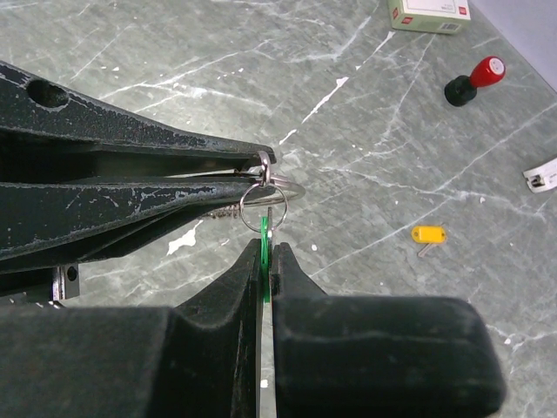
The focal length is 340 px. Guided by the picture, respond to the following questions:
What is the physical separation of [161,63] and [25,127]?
0.360 metres

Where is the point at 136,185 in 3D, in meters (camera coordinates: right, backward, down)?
(-0.046, -0.106, -0.007)

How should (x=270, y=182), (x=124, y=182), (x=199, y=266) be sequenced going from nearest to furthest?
1. (x=124, y=182)
2. (x=270, y=182)
3. (x=199, y=266)

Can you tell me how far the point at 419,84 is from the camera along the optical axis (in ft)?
1.626

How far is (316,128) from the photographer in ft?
1.444

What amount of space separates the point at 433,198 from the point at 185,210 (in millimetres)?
413

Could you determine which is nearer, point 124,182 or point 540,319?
point 124,182

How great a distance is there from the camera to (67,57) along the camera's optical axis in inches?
14.87

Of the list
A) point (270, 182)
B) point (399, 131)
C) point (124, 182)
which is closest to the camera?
point (124, 182)

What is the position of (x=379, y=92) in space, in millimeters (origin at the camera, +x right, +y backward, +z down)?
(132, -475, -158)

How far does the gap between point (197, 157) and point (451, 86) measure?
0.490m

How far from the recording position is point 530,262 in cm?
49.0

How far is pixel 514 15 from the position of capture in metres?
0.549

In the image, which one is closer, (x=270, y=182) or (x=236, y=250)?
(x=270, y=182)

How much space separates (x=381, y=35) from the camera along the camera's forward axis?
0.495 metres

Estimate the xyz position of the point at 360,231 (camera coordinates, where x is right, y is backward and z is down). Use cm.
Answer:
(9.5, -43.0, 3.1)

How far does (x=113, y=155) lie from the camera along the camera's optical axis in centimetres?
10.6

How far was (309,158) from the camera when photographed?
430mm

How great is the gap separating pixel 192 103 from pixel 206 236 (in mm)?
159

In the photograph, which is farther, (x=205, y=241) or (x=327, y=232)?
(x=327, y=232)

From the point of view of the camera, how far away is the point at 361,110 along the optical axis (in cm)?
46.3

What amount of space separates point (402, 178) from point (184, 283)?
30.6 centimetres
